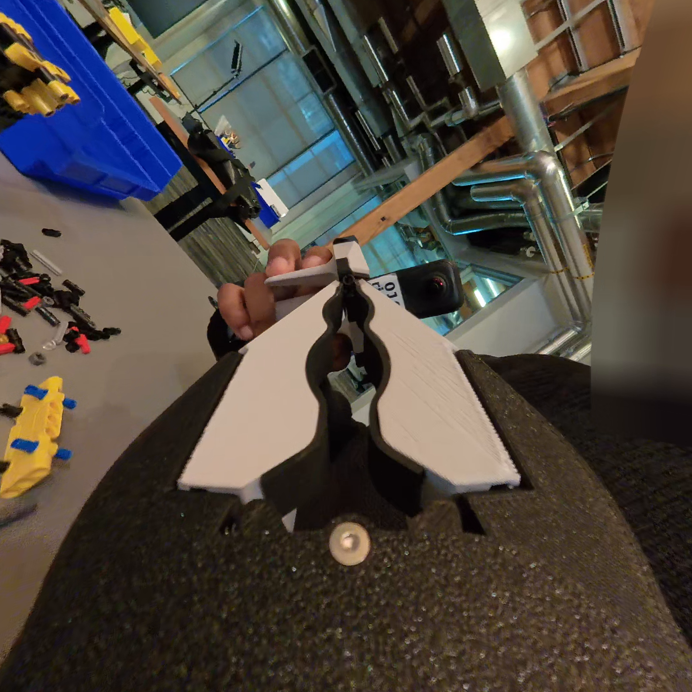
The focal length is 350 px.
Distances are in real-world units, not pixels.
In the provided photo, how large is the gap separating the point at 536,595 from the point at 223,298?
9.32 inches

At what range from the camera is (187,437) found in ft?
0.244

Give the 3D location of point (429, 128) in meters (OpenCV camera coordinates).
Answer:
(0.923, -2.418, 3.672)

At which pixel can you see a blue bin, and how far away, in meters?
(83, 118), 0.305 meters

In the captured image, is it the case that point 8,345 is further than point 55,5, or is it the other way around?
point 55,5

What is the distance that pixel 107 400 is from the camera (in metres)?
0.252

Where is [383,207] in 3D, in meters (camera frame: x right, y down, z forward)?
(0.319, -1.166, 2.824)

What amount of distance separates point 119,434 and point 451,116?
11.401 ft

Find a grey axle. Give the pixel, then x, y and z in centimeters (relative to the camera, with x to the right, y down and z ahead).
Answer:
(1, 519), at (-14.2, 7.1, 15.5)

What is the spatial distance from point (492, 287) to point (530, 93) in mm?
2270

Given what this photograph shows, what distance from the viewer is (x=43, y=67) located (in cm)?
20.1

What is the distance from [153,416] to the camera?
11.24 inches

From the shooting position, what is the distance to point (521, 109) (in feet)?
7.529

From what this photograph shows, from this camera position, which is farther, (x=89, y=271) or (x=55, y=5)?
(x=55, y=5)

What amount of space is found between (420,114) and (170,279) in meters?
4.651

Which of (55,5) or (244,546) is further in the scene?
(55,5)

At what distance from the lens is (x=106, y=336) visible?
0.286 m

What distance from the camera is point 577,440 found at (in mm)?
264

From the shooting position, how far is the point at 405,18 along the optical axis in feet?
11.197
